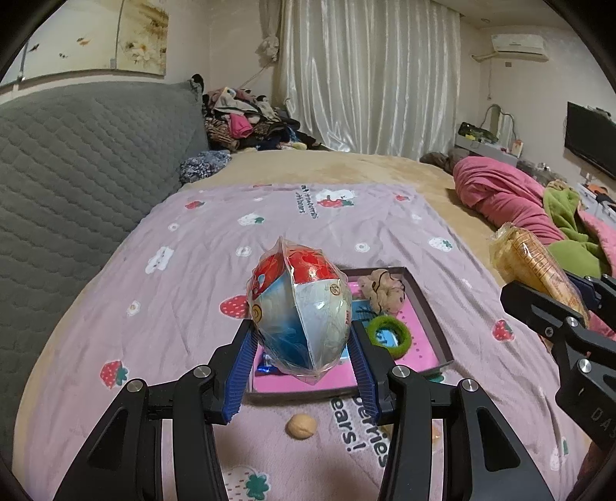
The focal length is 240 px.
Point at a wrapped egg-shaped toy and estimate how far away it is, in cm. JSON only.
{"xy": [302, 308], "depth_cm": 9.7}
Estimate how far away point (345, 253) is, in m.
0.529
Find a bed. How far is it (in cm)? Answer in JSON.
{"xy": [193, 270], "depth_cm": 47.5}
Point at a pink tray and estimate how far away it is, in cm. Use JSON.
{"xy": [422, 301], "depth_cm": 39.8}
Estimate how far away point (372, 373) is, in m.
0.080
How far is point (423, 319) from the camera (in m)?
0.381
